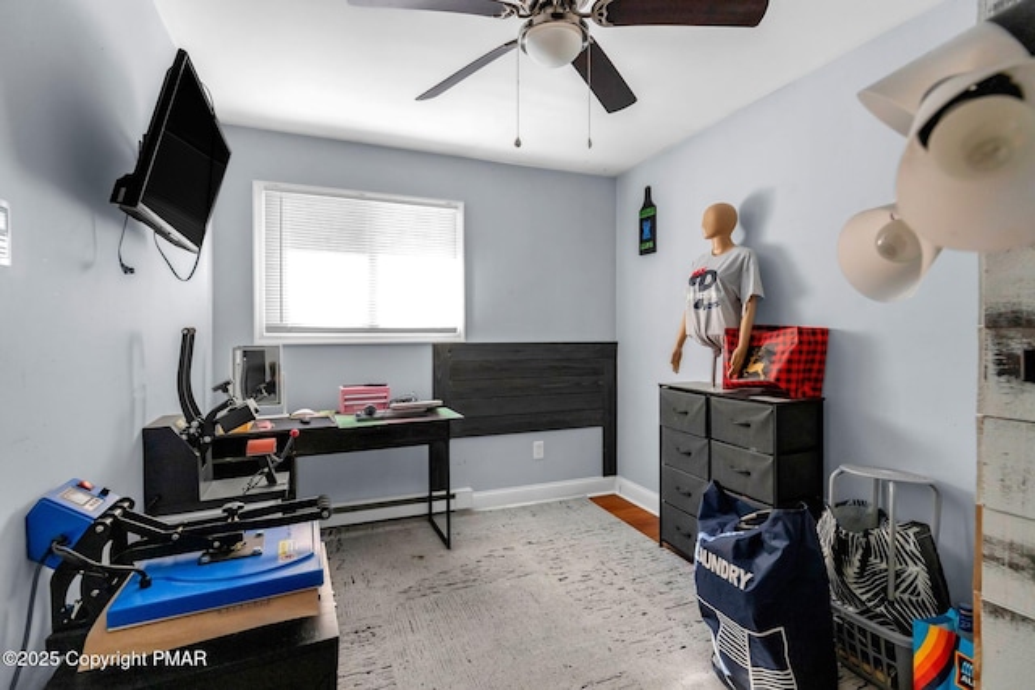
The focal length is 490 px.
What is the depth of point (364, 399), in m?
3.029
